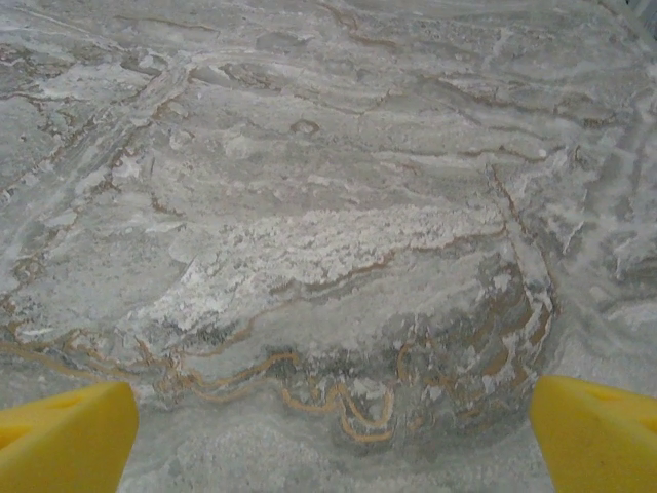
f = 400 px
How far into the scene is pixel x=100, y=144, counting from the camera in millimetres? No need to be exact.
189 mm
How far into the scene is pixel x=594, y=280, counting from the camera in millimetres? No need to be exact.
165 mm
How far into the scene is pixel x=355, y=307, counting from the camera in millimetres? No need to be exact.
151 mm
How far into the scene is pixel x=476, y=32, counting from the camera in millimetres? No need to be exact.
265 mm
